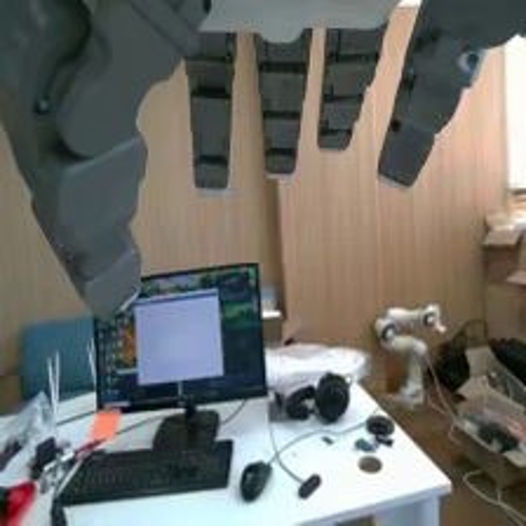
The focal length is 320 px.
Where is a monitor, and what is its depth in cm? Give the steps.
Position in the image: (181, 341)
Opposite edges: (96, 345), (262, 333)
Apparent span = √((262 − 96)² + (345 − 333)²) = 166 px
True span ≈ 53.5 cm
Distance = focal length × true span / apparent span = 320 × 53.5 / 166 = 103.1 cm
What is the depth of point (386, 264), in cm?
281.6
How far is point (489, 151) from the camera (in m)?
2.966
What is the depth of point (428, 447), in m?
2.129
